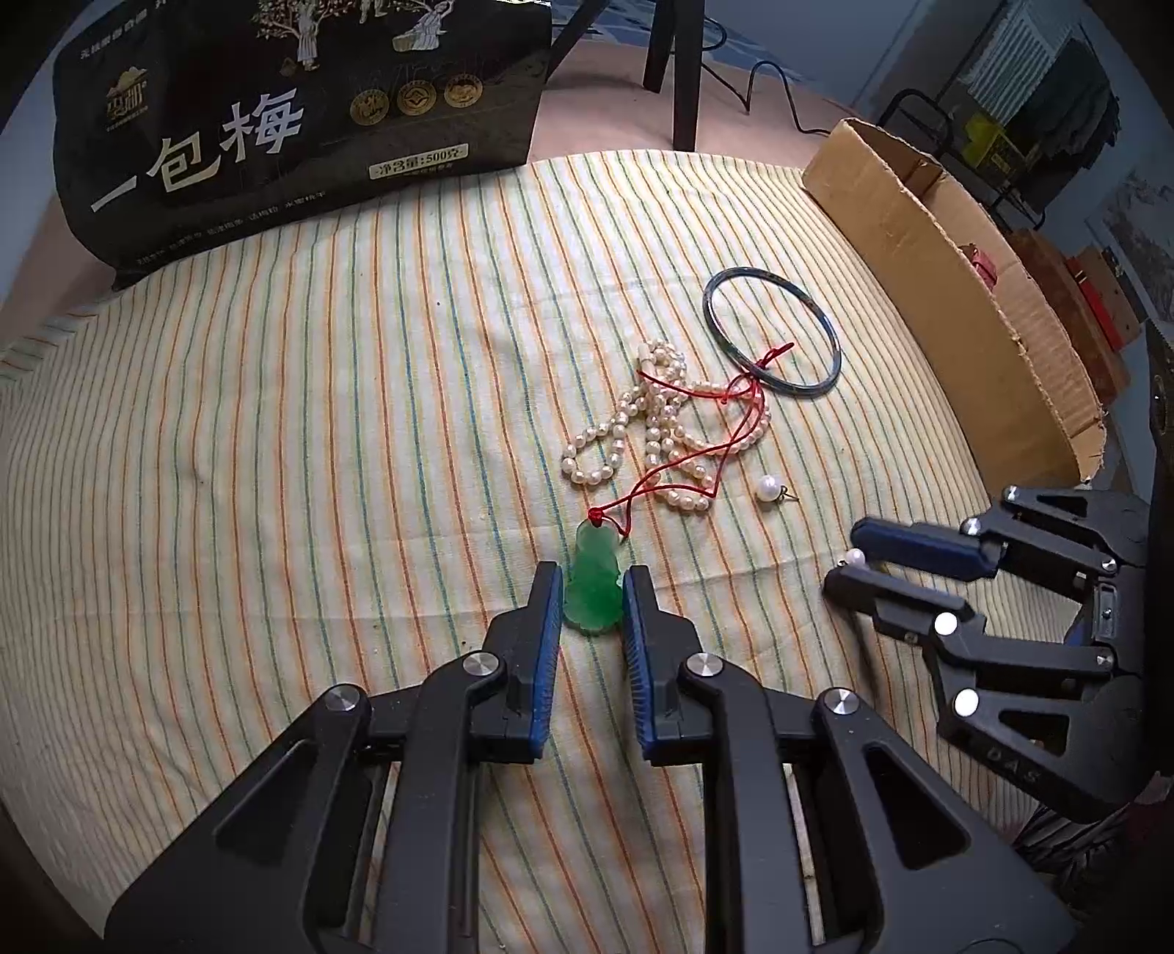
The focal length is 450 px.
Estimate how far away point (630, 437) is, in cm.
14.3
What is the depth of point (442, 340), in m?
0.142
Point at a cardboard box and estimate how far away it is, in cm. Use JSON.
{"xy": [894, 233], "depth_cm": 18.3}
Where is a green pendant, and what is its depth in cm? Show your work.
Location: (593, 601)
Edge pixels: (592, 525), (592, 634)
Span in the image = 634 - 525 = 109 px
True span: about 3.1 cm
Distance = focal length * true span / span in the image = 450 * 3.1 / 109 = 12.8 cm
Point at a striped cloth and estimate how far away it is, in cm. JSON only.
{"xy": [283, 475], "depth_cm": 11.4}
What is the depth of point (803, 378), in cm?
16.8
